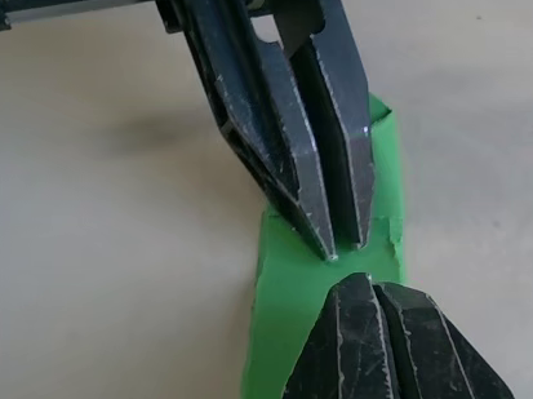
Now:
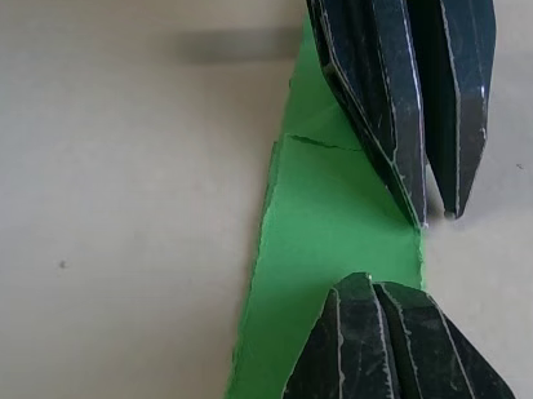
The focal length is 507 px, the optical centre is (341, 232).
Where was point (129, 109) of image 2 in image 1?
[126, 212]
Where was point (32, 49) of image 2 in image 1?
[41, 161]
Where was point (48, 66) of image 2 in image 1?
[54, 176]
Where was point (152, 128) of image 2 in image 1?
[146, 229]
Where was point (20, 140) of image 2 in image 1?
[26, 247]
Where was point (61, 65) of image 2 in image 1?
[66, 174]
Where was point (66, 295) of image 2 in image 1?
[62, 394]
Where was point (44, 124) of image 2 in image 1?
[49, 231]
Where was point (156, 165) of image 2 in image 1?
[149, 265]
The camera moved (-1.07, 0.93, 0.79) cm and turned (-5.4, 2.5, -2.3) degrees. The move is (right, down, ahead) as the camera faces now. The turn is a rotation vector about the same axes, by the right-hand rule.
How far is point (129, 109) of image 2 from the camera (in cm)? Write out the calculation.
In image 1: (126, 212)
Lens distortion: small
Corrected for the turn = (126, 212) rotated by (5.4, -2.5, 2.3) degrees = (99, 154)
Shift in y = 154 − 109 = 45 px
Pixels from centre = 154 − 232 = -78 px
Depth = (focal length × move down − pixels from centre × move ahead) / shift = (507 × 0.93 − (-78) × 0.79) / 45 = (471.51 − (-61.62)) / 45 = 533.13 / 45 = 11.8 cm
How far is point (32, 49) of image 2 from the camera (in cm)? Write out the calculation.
In image 1: (41, 161)
Lens distortion: too large to triangulate
Depth ≈ 12.0 cm
